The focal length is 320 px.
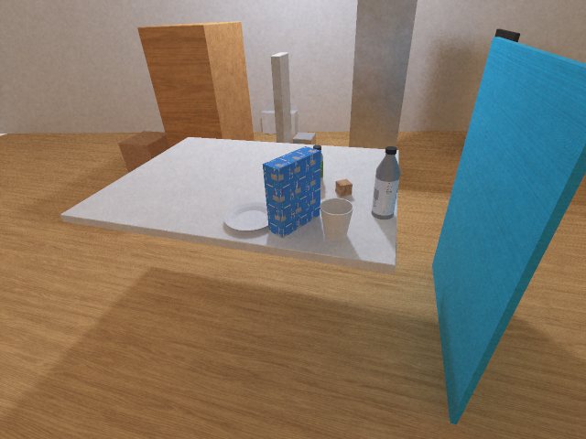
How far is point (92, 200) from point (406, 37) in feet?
6.144

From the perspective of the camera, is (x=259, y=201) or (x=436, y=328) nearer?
(x=259, y=201)

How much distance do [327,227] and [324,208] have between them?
0.057 metres

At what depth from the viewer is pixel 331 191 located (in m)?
1.107

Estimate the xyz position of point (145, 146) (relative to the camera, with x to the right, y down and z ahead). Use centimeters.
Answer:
(-96.4, -47.5, 206.0)

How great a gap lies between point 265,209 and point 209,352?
27.76 inches

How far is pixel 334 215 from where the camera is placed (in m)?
0.807

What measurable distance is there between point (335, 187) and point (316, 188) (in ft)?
0.647

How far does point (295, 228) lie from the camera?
2.995ft

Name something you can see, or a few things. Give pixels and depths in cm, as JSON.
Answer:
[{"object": "plate", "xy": [247, 216], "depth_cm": 98.6}, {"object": "block", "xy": [343, 187], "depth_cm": 105.7}, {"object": "box", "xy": [292, 190], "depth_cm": 84.2}, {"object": "bottle", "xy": [385, 186], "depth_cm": 88.7}]

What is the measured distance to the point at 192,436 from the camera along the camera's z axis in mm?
1046

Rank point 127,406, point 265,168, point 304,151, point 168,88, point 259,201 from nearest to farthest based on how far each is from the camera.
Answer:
point 265,168, point 304,151, point 259,201, point 127,406, point 168,88

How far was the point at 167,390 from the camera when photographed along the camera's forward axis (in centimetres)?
118.1

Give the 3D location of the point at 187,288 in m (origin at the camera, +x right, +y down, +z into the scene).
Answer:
(-0.542, 0.354, 1.619)

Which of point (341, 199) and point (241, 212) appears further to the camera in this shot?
point (241, 212)

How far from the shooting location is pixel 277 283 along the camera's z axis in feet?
5.318

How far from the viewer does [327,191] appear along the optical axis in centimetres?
110.9

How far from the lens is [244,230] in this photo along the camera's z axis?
35.55 inches
